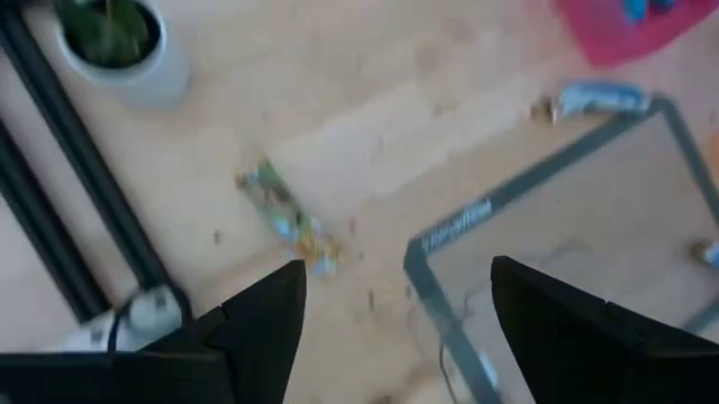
Projected onto the approach axis, the distance from the fingertips to the plant seen at [112, 45] comes to 19.0 cm.
Before approaching the plant seen at [112, 45], the arm must first move 19.3 cm left and 7.6 cm up.
The arm's lateral step to align the jaws with the tan-green bar seen at [285, 219] is 8.2 cm left.
The forward offset of the tan-green bar seen at [285, 219] from the gripper's fingertips along the gripper's axis is 21.6 cm.
